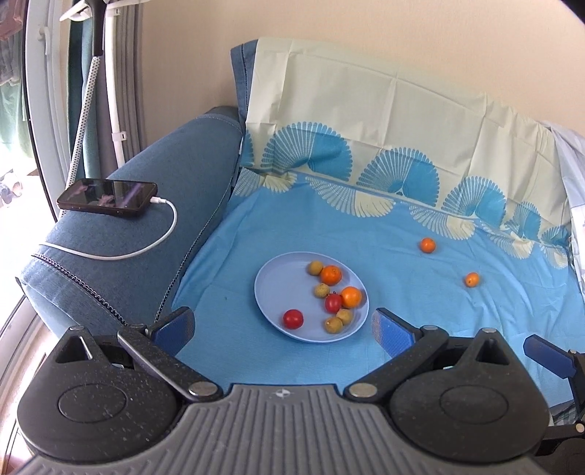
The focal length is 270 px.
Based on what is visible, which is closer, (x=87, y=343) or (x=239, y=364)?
(x=87, y=343)

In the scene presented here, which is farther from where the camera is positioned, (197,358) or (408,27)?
(408,27)

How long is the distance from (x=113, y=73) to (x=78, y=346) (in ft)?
2.643

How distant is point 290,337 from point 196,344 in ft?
0.460

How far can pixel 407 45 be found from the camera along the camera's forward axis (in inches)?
23.83

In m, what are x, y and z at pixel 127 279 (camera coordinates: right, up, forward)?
(-0.185, -0.040, 0.280)

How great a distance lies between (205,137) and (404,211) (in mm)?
565

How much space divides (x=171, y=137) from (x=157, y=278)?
1.165 ft

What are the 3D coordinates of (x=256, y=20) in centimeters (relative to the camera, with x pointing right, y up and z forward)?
(-9.4, 71.3, 64.1)

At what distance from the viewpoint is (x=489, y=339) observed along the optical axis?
0.244 ft

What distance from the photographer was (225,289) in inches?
17.47

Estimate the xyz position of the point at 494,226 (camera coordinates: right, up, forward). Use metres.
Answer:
(0.710, 0.062, 0.726)

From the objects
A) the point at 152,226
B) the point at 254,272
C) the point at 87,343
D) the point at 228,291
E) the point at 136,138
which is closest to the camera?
the point at 87,343

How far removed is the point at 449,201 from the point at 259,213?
59.8cm

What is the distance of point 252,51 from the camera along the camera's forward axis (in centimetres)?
61.8

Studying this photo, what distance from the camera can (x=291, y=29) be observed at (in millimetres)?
650

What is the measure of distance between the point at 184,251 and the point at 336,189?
45.7cm

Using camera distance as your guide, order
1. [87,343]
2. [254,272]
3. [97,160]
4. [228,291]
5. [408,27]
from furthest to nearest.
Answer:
1. [97,160]
2. [408,27]
3. [254,272]
4. [228,291]
5. [87,343]

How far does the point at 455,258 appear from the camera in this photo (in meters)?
0.596

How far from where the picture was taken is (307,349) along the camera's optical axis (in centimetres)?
38.2

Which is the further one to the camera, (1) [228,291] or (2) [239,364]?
(1) [228,291]

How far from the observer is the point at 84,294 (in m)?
0.227

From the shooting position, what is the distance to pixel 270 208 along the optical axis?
0.636 m
